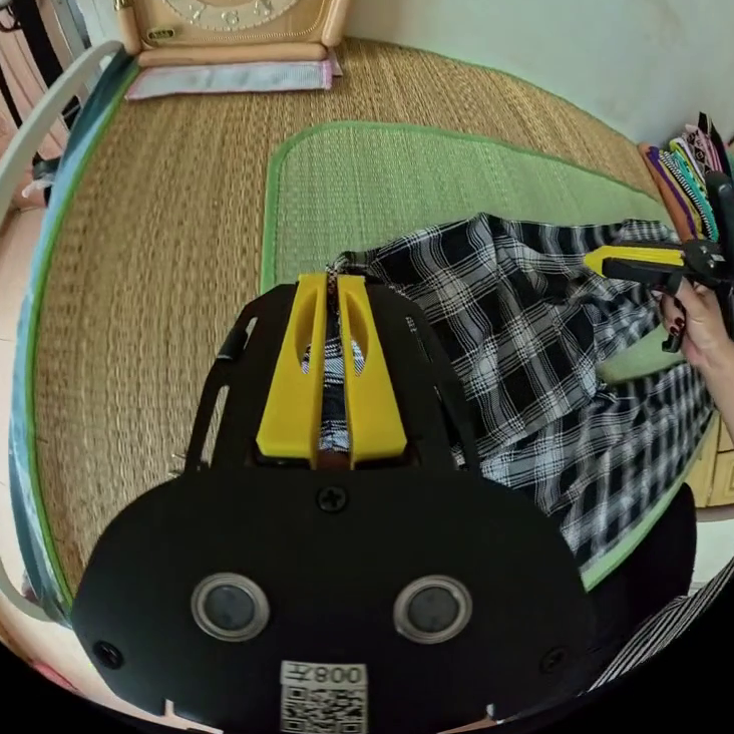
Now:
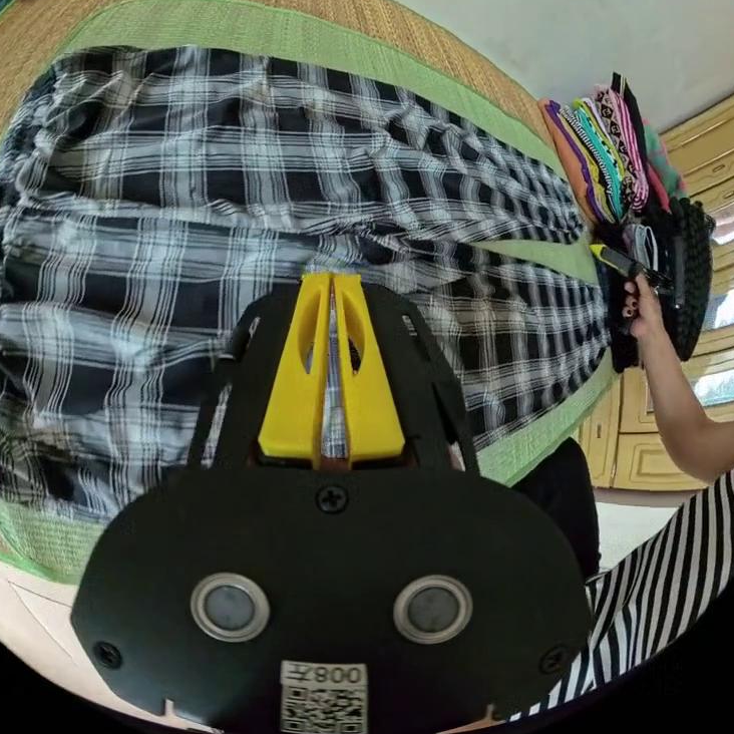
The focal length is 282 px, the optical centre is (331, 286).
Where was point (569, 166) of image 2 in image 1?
[676, 219]
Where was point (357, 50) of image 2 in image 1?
[544, 180]
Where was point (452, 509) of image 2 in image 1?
on the gripper
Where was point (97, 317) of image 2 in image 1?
hidden
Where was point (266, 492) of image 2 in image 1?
on the gripper
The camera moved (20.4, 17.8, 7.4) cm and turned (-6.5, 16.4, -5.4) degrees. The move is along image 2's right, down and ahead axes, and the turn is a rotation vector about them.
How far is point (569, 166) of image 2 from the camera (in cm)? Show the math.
Match in image 1: (676, 219)
Lens distortion: too large to triangulate
Estimated depth ≈ 61.0 cm
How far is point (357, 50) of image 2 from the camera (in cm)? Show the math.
Match in image 1: (544, 180)
Lens distortion: too large to triangulate
Estimated depth ≈ 34.4 cm
